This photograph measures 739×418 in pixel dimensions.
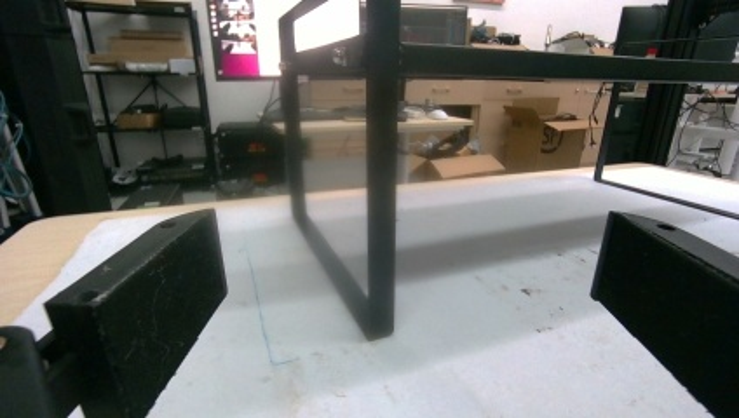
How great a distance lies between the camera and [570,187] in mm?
505

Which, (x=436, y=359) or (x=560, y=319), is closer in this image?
(x=436, y=359)

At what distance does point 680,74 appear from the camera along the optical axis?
23.5 centimetres

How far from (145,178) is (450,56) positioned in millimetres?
3048

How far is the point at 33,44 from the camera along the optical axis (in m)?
1.665

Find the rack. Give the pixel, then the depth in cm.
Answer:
(379, 175), 17.4 cm

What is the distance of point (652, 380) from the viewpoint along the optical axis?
0.178 metres

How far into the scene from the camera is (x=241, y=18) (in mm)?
1466

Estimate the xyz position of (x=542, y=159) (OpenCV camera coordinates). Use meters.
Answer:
(1.128, -0.318, 2.429)

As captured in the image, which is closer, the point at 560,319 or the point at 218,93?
the point at 560,319

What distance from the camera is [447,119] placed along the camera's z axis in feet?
5.141

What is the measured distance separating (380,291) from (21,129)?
232.6cm

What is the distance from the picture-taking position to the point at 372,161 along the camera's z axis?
172 mm

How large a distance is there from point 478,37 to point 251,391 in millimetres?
3277

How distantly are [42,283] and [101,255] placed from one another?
0.054m

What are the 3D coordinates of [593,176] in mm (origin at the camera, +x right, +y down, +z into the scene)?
(324, -46, 539)

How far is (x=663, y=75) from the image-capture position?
0.754 feet

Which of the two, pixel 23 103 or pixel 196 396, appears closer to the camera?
pixel 196 396
